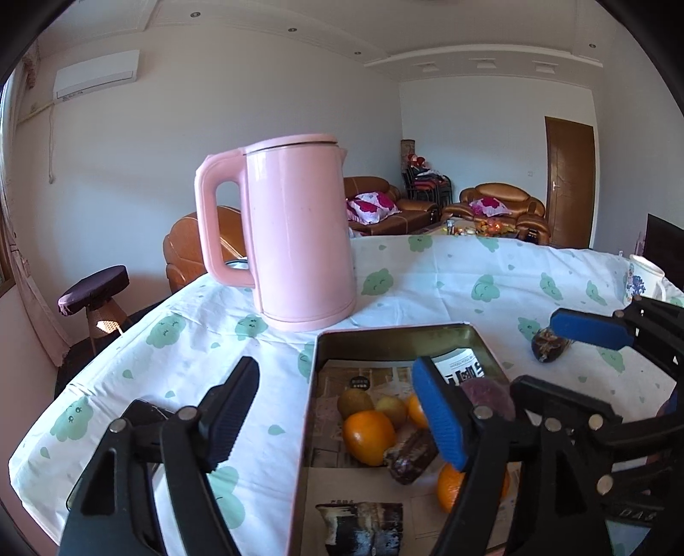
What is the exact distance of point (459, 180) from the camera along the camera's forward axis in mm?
3696

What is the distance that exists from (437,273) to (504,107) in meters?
4.429

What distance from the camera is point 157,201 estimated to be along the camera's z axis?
67.97 inches

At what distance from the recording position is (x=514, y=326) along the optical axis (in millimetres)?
278

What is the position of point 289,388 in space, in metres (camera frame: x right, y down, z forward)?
(-0.042, 0.090, 0.232)

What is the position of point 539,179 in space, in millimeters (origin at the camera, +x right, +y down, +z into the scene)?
(3145, -1730, 2807)

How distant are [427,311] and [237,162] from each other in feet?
0.964

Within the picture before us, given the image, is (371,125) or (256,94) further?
(371,125)

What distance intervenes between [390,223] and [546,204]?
2766 millimetres

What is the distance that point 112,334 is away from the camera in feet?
4.053

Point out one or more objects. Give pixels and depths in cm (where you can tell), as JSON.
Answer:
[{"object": "pink kettle", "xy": [299, 240], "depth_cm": 28.4}, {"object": "paper-lined tin", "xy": [315, 385]}, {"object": "kiwi", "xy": [355, 402], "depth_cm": 18.4}, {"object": "cloud-print cloth", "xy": [428, 282], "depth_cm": 39.3}]

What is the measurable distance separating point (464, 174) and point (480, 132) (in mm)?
817

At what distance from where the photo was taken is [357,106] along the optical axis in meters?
3.072

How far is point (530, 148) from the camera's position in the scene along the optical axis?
2.703 m

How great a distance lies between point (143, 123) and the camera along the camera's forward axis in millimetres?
1384

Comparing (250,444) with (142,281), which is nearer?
(250,444)

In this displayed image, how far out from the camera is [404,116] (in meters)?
3.827
